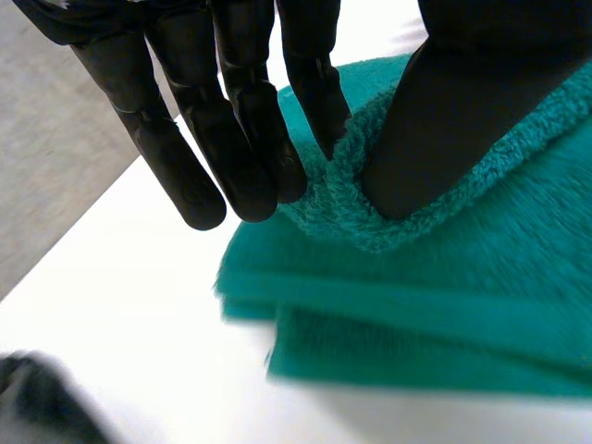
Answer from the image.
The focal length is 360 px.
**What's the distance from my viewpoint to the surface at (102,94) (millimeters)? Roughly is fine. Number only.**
528

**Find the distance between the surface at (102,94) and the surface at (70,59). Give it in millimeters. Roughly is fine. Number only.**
56

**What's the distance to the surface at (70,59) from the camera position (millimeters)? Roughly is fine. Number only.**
494

